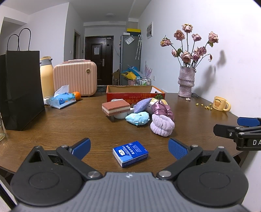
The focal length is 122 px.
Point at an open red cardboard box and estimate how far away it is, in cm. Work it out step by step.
Pixel: (135, 96)
Edges: (106, 95), (165, 95)
Span in the image = 165 − 106 = 59 px
Real span ≈ 33.2 cm
Depth = focal length × real span / span in the image = 122 × 33.2 / 59 = 68.7 cm
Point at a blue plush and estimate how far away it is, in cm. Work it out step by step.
Pixel: (138, 118)
Edges: (126, 121), (149, 117)
Span in the image = √((149 − 126)² + (121 − 117)²) = 23 px
Real span ≈ 9.0 cm
Depth = focal length × real span / span in the image = 122 × 9.0 / 23 = 47.7 cm
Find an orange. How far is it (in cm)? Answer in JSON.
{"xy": [76, 95], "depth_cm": 70.5}
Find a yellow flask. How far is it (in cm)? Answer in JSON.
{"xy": [46, 77], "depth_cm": 69.5}
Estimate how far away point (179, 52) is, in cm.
74.5
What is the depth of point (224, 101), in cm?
62.0
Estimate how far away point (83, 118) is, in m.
0.503
